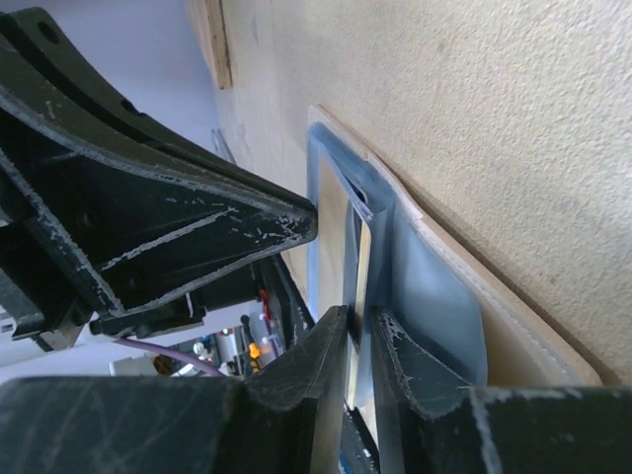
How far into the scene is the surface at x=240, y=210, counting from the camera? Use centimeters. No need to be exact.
Estimated at 17 cm.
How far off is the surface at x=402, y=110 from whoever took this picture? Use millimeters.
Maybe 118 mm.
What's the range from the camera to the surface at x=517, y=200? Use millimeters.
Close to 81 mm.
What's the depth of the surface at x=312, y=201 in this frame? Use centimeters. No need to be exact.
The surface at x=312, y=201 sits about 19 cm away.
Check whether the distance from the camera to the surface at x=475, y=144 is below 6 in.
Yes.
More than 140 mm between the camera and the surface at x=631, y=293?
No.
